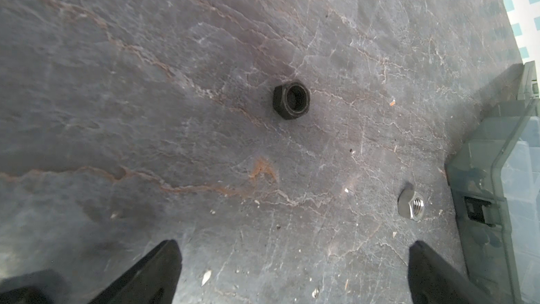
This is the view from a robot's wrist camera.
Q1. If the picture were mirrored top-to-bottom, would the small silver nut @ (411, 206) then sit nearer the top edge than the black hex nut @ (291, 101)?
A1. yes

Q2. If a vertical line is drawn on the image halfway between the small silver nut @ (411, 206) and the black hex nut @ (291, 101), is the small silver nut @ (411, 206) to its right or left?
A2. right

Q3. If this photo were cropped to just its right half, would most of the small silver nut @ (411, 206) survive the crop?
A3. yes

